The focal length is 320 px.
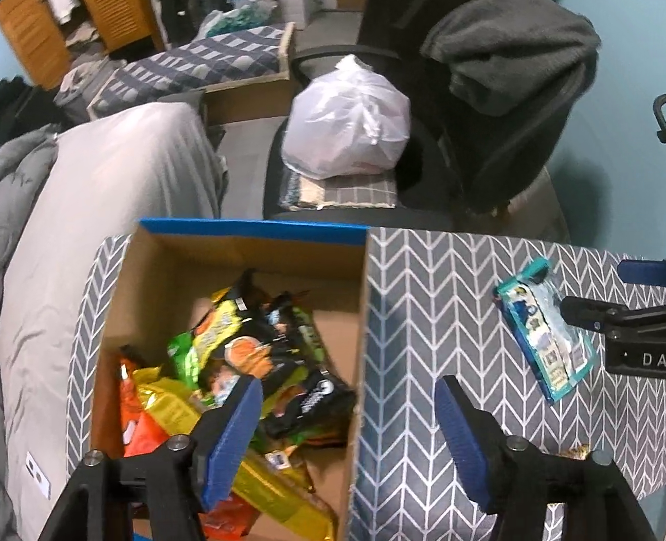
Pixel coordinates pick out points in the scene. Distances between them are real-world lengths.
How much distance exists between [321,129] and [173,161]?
0.610m

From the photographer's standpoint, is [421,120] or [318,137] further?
[421,120]

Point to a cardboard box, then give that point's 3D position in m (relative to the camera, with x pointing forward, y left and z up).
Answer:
[246,247], at (0.286, 0.081, 0.022)

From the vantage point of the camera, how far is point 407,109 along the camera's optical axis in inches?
22.88

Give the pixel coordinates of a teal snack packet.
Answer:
[546, 334]

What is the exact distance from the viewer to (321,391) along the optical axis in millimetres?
200

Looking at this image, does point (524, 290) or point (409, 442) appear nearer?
point (409, 442)

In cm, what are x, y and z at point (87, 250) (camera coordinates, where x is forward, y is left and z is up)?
(67.5, 67.5, 7.1)

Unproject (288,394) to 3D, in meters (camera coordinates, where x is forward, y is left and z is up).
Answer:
(0.209, 0.032, -0.086)

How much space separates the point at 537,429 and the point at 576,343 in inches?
4.26

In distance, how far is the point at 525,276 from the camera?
313mm

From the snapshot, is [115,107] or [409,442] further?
[115,107]

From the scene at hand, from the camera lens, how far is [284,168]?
66.1cm

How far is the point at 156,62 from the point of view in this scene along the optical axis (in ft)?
4.091

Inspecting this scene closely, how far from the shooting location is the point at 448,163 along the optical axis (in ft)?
2.215

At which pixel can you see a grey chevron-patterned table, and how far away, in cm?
(431, 321), 31.7 cm

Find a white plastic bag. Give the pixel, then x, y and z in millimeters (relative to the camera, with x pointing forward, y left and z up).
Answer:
[348, 121], at (535, -27, 275)

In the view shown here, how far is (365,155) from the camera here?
56.5 centimetres

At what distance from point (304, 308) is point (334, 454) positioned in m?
0.151

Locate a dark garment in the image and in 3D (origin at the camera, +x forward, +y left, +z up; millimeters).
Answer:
(513, 54), at (318, -249, 318)

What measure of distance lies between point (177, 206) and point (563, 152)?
3.834ft

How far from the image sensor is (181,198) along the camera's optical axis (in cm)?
94.8
